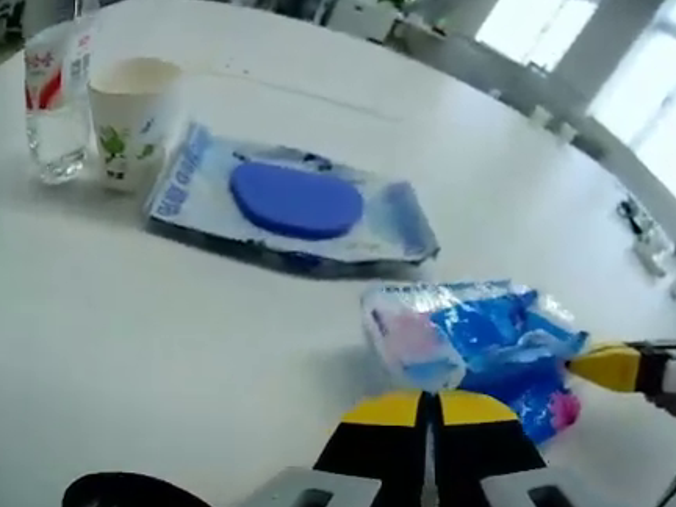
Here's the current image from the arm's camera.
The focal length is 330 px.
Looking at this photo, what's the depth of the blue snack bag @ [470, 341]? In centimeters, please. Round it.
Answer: 16
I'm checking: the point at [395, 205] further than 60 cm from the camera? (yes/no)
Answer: no
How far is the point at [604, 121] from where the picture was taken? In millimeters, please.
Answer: 1811
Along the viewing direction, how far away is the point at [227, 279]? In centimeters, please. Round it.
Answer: 20
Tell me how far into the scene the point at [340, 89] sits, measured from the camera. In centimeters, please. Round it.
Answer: 48
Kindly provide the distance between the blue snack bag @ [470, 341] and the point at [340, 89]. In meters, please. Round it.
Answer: 0.45
